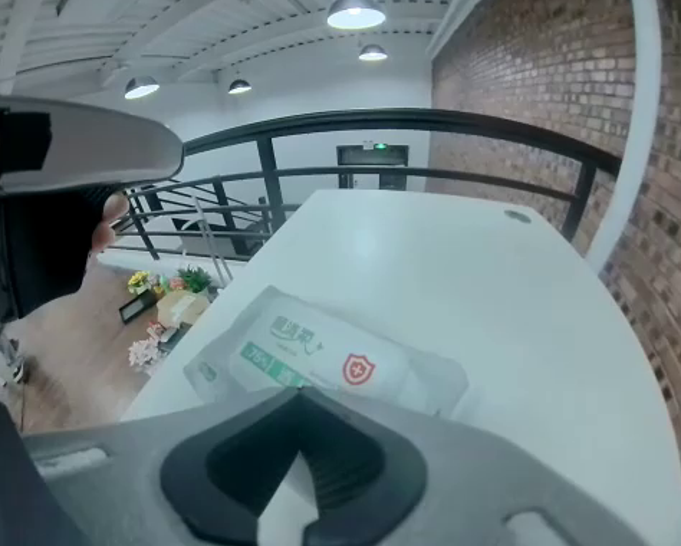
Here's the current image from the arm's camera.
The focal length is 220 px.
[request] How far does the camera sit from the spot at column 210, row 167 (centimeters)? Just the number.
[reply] 504.1
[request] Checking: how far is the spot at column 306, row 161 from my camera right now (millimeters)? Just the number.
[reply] 5996
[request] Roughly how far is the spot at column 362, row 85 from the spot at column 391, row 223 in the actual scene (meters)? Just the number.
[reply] 6.247
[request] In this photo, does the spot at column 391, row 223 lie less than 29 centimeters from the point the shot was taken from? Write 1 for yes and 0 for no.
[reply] 0
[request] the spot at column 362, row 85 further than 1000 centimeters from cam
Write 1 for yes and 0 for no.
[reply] 0
